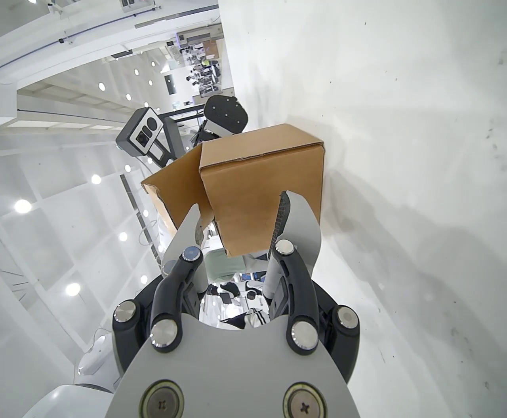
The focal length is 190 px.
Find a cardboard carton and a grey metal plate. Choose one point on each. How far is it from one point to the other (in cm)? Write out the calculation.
Cardboard carton: pixel (236, 177), depth ≈ 12.4 cm
Grey metal plate: pixel (208, 366), depth ≈ 5.3 cm
Offset across the image ≈ 6.3 cm
Depth offset = 12.4 - 5.3 = 7.1 cm
Distance = √(offset across the image² + depth offset²) = √(6.3² + 7.1²) = 9.5 cm
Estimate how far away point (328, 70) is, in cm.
9.0
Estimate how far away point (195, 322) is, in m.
0.06
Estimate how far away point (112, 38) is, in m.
2.73
